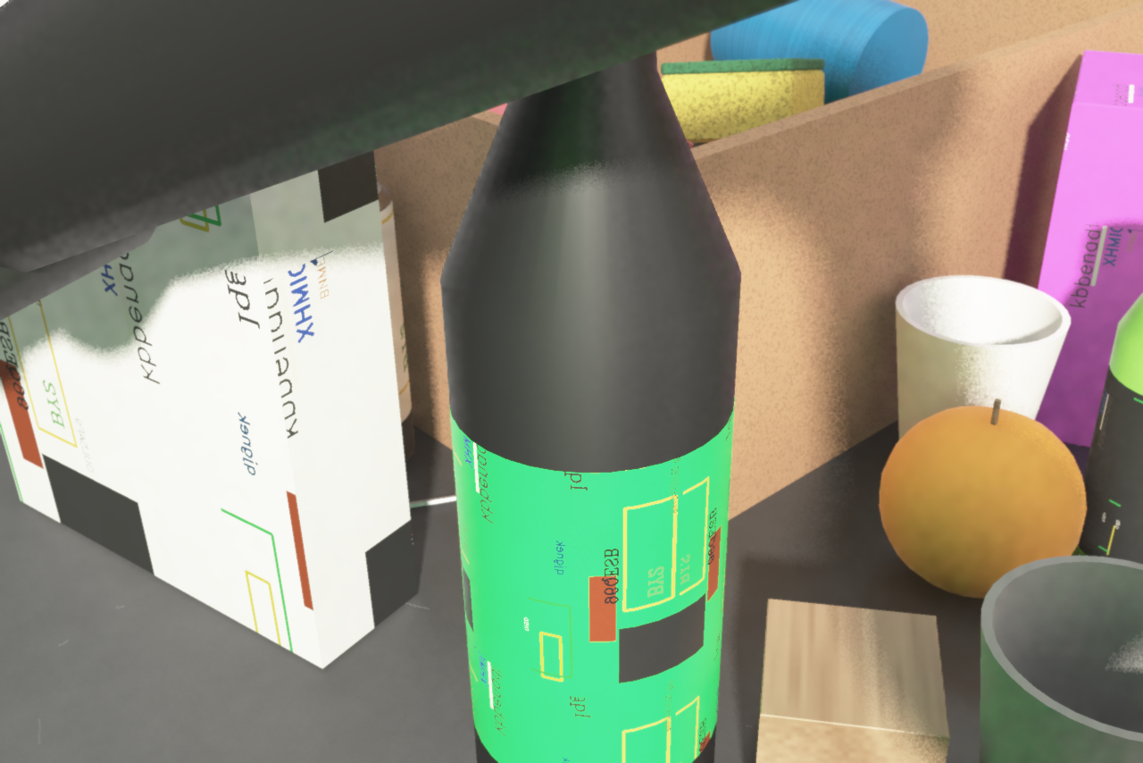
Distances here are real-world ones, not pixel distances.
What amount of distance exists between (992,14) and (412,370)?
410 millimetres

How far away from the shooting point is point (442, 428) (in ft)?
1.916

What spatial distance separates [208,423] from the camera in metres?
0.428

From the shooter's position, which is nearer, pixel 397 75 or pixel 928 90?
pixel 397 75

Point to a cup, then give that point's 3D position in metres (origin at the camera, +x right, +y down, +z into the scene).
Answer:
[970,365], at (0.164, -0.006, 0.500)

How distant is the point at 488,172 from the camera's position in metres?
0.288

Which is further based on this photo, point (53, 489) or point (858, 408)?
point (858, 408)

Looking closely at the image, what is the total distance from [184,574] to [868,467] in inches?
12.00

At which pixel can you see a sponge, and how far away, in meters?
(740,93), 0.597 meters

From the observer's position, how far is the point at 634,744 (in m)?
0.339

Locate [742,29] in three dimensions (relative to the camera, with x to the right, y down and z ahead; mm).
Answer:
(103, -211, 732)

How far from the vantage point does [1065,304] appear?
548mm

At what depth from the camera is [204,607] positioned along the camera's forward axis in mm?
485

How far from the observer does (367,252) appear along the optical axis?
410 millimetres

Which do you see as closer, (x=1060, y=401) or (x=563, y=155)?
(x=563, y=155)

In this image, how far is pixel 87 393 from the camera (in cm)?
47.1

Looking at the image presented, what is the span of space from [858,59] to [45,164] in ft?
1.781

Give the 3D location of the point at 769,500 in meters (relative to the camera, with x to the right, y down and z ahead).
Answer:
(0.088, 0.053, 0.542)

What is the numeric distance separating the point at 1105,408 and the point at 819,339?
12.0 centimetres
